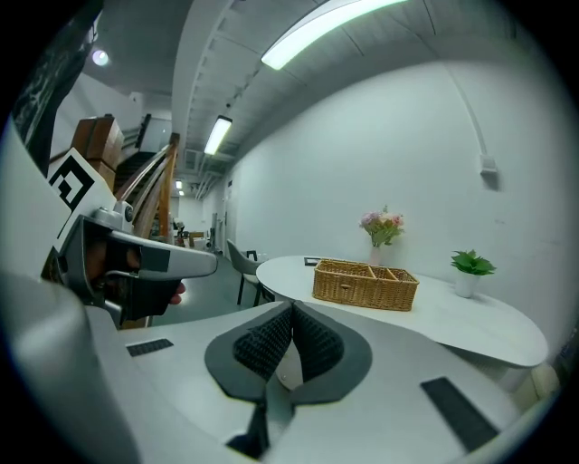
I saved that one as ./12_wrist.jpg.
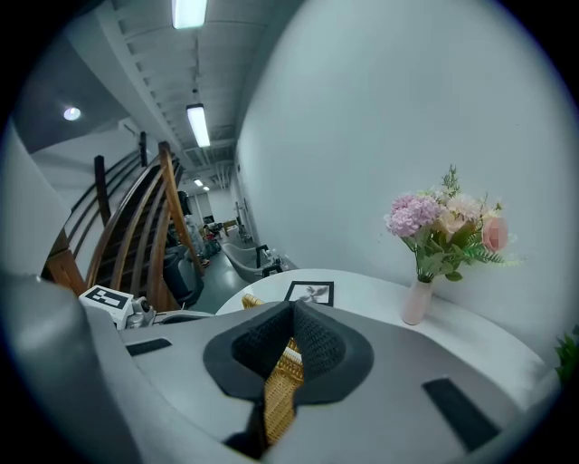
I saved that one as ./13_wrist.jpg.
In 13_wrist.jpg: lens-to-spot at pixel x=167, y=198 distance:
5.9 ft
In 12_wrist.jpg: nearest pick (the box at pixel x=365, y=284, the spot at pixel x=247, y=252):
The box at pixel x=365, y=284
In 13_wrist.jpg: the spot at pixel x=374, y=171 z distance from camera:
1.2 ft
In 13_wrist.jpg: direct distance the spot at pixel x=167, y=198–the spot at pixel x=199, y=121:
4.4 ft
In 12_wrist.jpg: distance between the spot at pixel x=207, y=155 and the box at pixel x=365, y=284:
12.8 ft
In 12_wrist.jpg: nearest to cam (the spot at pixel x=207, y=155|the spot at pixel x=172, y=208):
The spot at pixel x=207, y=155
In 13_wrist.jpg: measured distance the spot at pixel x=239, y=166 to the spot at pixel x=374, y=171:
10.1 ft
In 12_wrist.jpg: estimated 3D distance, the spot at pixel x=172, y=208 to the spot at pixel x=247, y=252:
14.2 ft
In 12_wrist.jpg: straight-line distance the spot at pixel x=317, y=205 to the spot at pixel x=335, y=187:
0.7 ft
